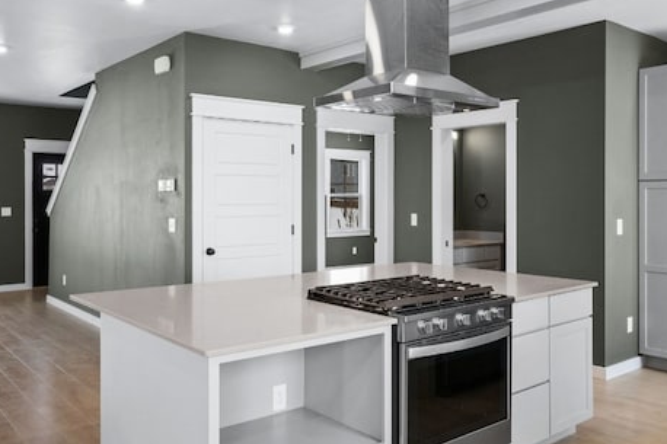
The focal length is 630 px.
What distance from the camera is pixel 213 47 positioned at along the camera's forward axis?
500 cm

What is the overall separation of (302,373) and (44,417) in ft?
6.14

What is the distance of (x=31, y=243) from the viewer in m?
8.93

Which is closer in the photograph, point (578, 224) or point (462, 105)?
point (462, 105)

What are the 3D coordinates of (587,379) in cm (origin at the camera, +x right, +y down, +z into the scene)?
(142, 88, 351)

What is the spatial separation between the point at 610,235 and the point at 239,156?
2.90 m

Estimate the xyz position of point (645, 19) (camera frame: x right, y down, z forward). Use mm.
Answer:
(2206, -1429, 4492)

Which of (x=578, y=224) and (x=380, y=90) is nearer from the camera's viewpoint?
(x=380, y=90)

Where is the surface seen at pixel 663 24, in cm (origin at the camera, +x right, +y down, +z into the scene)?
(239, -143, 460)

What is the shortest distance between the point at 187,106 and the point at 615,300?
11.5 ft

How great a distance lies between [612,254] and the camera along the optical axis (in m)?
4.59

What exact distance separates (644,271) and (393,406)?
3.24m

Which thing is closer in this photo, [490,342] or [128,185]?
[490,342]

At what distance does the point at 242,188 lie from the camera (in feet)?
17.0

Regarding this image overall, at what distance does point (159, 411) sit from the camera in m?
2.24

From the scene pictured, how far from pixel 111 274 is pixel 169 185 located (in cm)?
161

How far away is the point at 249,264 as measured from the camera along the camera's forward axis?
5236 mm

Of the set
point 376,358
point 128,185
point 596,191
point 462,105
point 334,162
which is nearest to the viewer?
point 376,358

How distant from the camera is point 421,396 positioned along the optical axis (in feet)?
8.17

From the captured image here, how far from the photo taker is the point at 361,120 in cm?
596

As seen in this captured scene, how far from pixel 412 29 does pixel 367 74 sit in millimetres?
314

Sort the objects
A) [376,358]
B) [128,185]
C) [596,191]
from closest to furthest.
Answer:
[376,358]
[596,191]
[128,185]

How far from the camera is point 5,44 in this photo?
532cm
